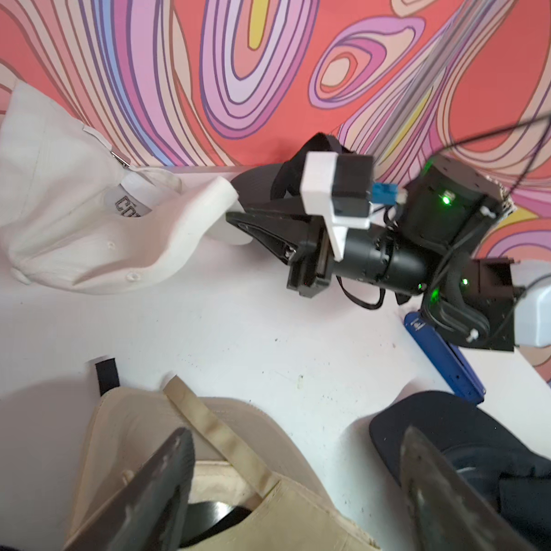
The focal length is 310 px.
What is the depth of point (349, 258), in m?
0.284
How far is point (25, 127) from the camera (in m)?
0.233
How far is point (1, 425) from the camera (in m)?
0.232
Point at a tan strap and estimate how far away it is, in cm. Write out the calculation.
Location: (219, 435)
Edge pixels: (168, 382), (272, 489)
Size in pixels = sqrt((272 - 168)^2 + (489 - 382)^2) = 149 px
True size: about 12.9 cm
Distance = focal length * true size / size in pixels = 310 * 12.9 / 149 = 26.8 cm
